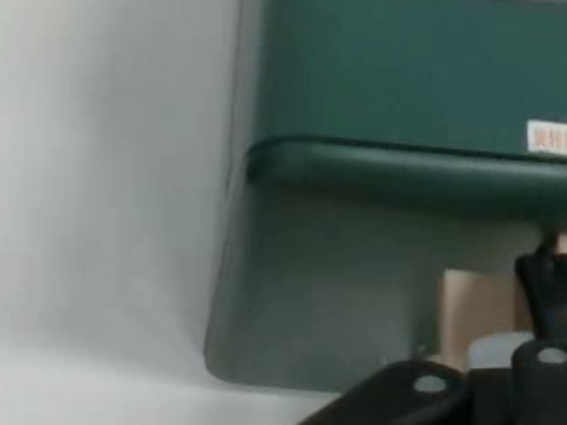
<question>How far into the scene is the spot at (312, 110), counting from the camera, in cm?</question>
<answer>20.9 cm.</answer>
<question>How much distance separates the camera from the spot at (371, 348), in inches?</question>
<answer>11.9 in.</answer>
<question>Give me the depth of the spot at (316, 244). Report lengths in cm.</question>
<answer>23.2 cm.</answer>
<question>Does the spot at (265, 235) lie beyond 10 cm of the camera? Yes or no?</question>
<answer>Yes.</answer>
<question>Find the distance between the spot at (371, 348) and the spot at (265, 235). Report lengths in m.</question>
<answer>0.083 m.</answer>
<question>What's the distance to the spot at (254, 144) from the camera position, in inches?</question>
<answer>8.3 in.</answer>
